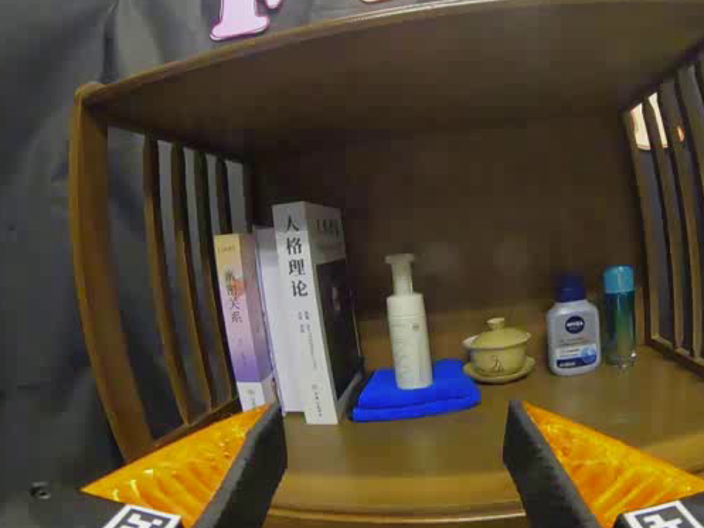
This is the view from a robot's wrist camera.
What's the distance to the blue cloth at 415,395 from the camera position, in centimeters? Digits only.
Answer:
46.4
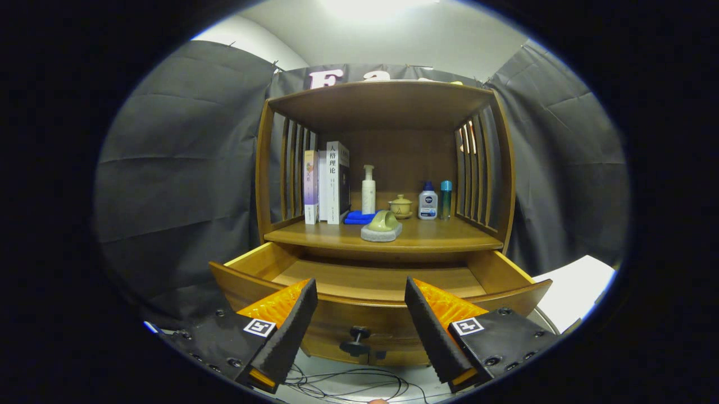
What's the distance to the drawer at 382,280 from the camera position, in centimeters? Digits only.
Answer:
39.4
